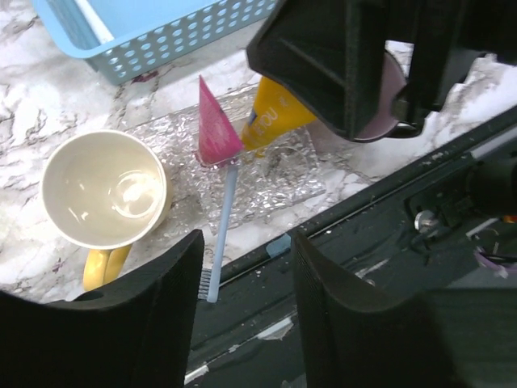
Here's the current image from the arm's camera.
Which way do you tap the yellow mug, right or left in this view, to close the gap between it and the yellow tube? right
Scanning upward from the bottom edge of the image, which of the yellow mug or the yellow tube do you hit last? the yellow tube
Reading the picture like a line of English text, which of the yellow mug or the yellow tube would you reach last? the yellow tube
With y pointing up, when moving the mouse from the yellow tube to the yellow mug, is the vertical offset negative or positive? negative
